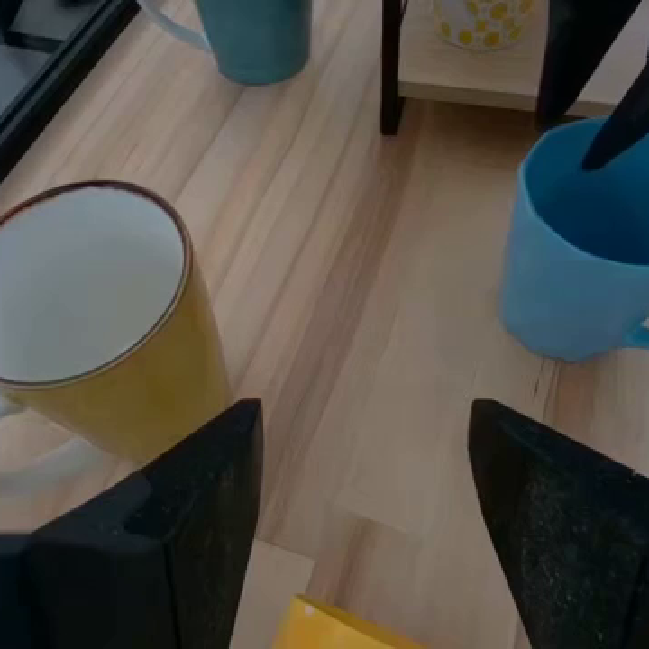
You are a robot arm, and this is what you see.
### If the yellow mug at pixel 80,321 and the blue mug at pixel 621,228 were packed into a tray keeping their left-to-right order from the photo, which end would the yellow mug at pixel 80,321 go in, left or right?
Left.

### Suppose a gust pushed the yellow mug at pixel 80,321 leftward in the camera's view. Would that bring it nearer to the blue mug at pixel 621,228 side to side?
No.

